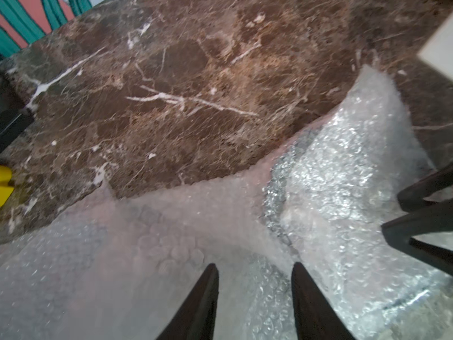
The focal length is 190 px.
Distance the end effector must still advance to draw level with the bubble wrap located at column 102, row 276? 2.5 in
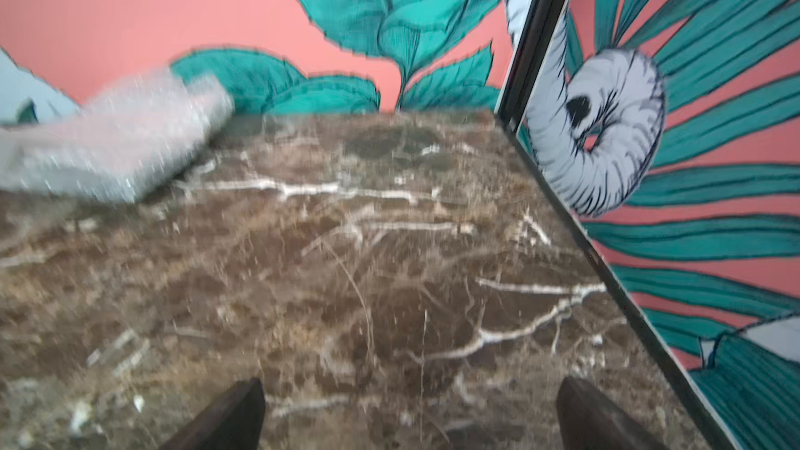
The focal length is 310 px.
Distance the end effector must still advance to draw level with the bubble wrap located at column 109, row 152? 8.3 in
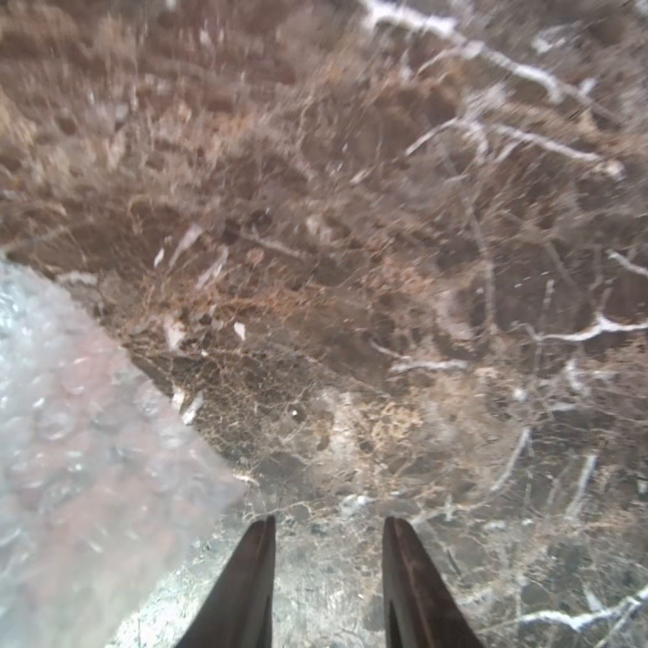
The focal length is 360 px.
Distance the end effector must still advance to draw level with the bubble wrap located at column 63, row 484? 1.9 in
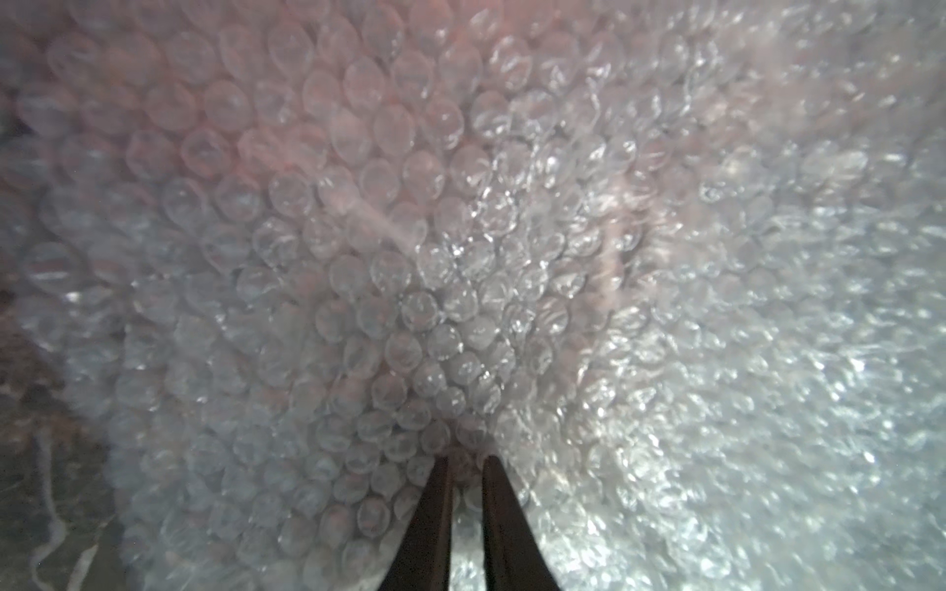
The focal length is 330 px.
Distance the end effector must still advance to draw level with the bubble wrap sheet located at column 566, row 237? 1.1 in
